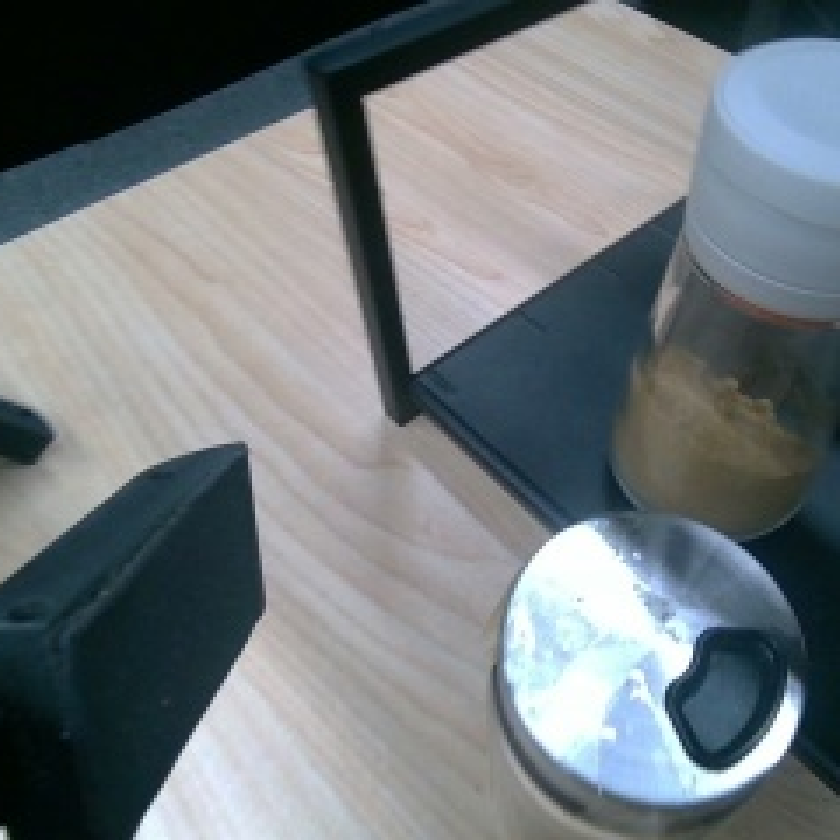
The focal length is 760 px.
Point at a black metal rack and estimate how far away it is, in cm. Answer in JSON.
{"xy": [358, 211], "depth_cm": 21.1}
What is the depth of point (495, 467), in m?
0.265
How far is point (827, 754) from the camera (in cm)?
20.9
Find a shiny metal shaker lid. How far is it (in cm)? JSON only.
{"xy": [649, 673], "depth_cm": 12.8}
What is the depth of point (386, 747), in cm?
21.8
